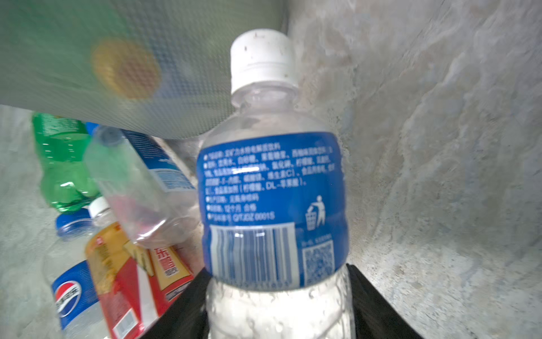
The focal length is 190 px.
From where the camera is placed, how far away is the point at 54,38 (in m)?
0.076

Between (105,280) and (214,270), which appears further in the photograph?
(105,280)

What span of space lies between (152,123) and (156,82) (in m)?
0.051

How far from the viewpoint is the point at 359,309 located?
74 mm

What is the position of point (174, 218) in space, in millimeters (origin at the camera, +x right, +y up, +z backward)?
(-84, -39, -153)

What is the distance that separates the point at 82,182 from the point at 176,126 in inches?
4.95

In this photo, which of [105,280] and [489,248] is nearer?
[489,248]

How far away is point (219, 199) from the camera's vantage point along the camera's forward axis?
6.9 cm

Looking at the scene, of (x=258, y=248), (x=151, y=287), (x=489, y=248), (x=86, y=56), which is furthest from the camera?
(x=151, y=287)

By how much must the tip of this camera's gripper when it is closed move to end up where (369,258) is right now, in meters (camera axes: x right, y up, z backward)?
(0.072, -0.016, -0.054)

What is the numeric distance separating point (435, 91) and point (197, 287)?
191 mm

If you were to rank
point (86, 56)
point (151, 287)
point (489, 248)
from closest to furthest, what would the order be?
1. point (86, 56)
2. point (489, 248)
3. point (151, 287)

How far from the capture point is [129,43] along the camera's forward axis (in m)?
0.090

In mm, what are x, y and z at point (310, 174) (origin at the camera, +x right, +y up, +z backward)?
(11, -3, -67)

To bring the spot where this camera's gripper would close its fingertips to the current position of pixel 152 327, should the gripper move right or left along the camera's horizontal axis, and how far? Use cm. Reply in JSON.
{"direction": "left", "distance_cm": 3.8}

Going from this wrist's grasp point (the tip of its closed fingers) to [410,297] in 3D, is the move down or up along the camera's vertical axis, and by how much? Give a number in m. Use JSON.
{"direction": "down", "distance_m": 0.038}

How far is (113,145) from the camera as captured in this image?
0.179 meters

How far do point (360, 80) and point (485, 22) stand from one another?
0.089 meters

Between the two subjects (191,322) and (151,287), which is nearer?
(191,322)

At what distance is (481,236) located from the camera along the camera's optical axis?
0.421ft

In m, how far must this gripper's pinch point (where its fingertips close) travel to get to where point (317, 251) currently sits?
0.039

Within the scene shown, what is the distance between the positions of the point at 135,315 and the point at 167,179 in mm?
97

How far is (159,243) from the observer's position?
6.33 inches

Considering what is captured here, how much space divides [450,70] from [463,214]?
9.8cm

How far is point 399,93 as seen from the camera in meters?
0.151

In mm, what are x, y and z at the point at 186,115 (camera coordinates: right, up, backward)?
(-75, 39, -155)

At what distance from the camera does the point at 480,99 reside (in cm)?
13.4
